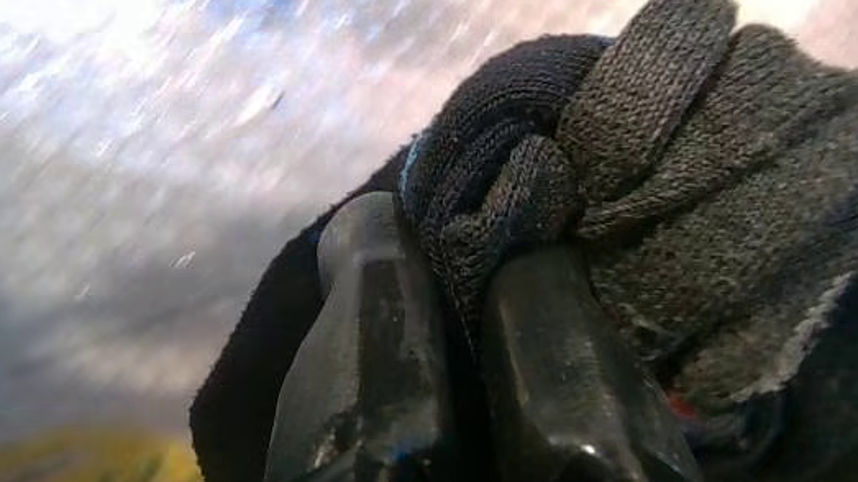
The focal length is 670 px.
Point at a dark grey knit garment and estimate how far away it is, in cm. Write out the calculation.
Position in the image: (719, 168)
Opposite edges: (477, 72), (823, 327)
Size in pixels = √((823 - 477)² + (327 - 72)²) = 430 px
True size ≈ 4.9 cm
Depth = focal length · true size / size in pixels = 670 · 4.9 / 430 = 7.6 cm
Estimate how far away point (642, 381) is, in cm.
6.1
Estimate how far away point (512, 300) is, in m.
0.069
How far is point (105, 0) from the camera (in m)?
0.150
